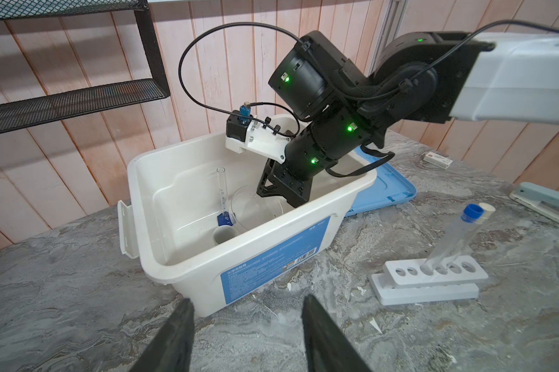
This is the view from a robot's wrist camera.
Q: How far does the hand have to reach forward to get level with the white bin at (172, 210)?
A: ~30.6 cm.
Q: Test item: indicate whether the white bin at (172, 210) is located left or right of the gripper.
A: Left.
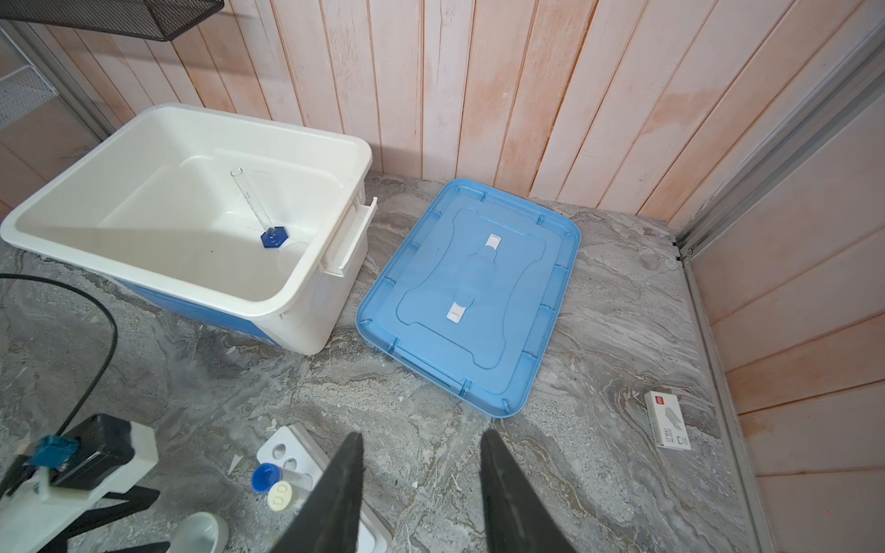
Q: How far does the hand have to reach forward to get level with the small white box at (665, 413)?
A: ~18.6 cm.
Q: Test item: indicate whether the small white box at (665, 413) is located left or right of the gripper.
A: Right.
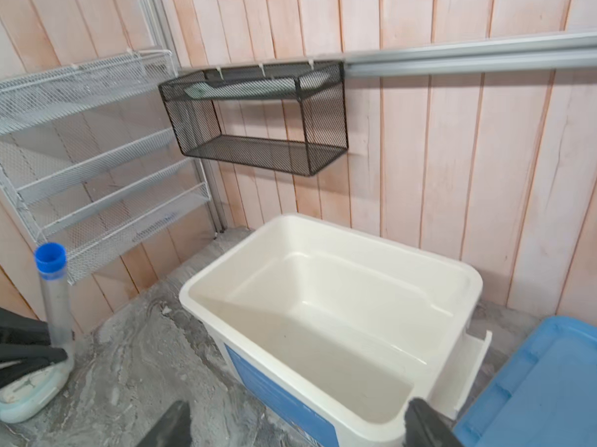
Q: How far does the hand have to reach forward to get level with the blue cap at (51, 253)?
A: ~11.6 cm.
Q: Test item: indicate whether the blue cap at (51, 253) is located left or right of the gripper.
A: Left.
